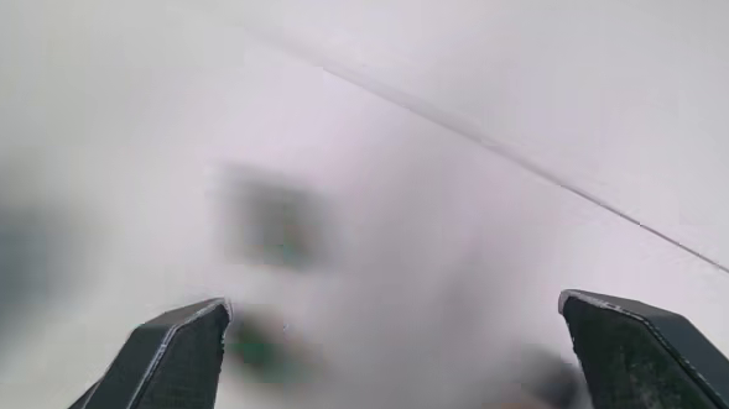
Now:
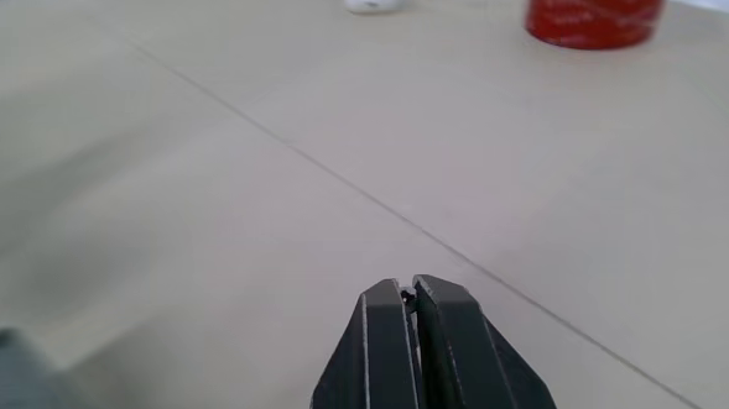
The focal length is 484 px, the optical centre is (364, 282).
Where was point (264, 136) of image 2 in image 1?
out of view
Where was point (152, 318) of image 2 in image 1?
[26, 137]
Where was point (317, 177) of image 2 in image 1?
out of view
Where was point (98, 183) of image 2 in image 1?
out of view
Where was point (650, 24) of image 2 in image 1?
out of view
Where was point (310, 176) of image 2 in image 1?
out of view
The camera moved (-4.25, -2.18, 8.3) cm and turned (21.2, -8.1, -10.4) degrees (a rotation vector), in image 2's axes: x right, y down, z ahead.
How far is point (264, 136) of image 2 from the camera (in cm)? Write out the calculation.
Same point in image 1: out of view, so can't triangulate
Depth by eye: about 34.4 cm
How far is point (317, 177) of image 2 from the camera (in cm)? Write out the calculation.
Same point in image 1: out of view, so can't triangulate
Depth by eye: about 30.7 cm
